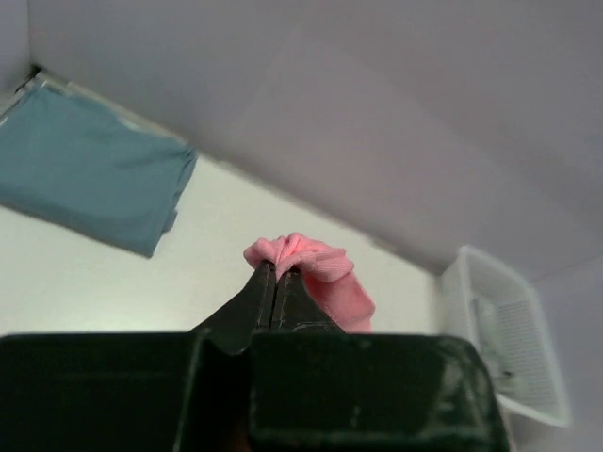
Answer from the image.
### What is the depth value of pixel (523, 279), in inches? Reply in plain English.
Around 36.6 in.

### Range to pixel (492, 33), in inches? Reply in plain English.
Roughly 20.0 in.

### Not the pixel distance, the real one: how far is pixel (466, 201) from pixel (348, 300), in inches? Reply in plain English.
I'd say 25.9 in.

### what is distance of pixel (466, 201) to the camera
Answer in inches. Reply in plain English.
Roughly 29.9 in from the viewpoint.

### Between pixel (348, 300) and pixel (299, 73), which is at greater depth? Reply in plain English.
My answer is pixel (299, 73).

### Taking depth into account, what's the distance between pixel (159, 204) and pixel (299, 73), in inches? Reply in plain English.
Around 12.1 in, point to point.

